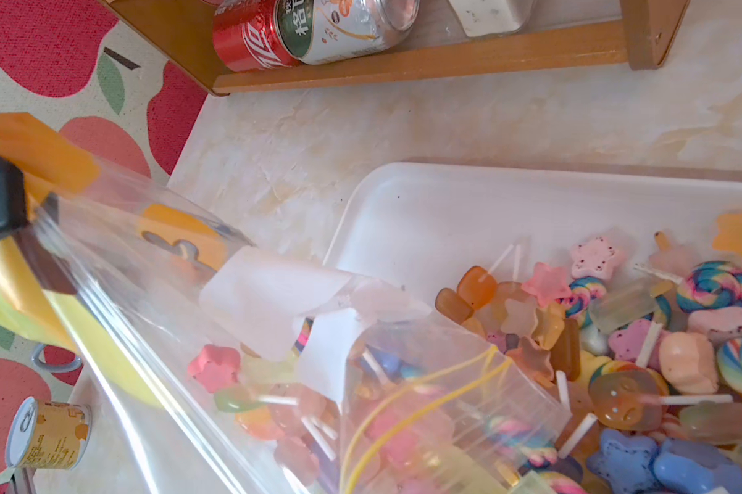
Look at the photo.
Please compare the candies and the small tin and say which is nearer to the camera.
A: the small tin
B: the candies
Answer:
B
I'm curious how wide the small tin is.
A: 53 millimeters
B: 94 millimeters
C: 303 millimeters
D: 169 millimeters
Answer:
B
